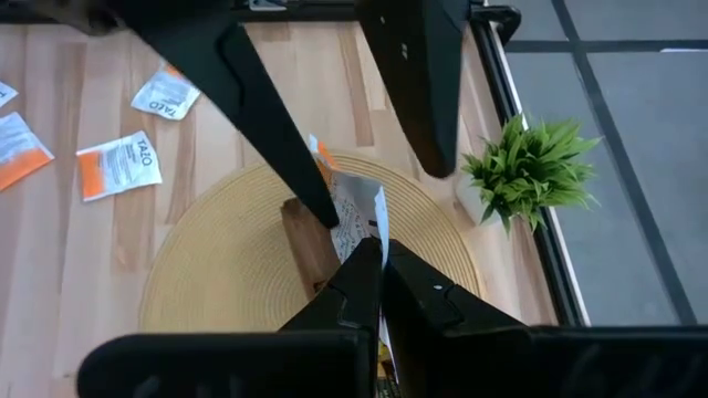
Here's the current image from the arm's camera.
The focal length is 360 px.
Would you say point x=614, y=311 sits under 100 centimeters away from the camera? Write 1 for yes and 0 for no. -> 0
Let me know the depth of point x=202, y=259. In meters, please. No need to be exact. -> 0.39 meters
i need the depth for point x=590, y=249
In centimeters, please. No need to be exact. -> 140 centimeters
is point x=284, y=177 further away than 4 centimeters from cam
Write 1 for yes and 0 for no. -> 1
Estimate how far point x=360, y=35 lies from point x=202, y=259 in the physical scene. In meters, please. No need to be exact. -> 0.37 meters
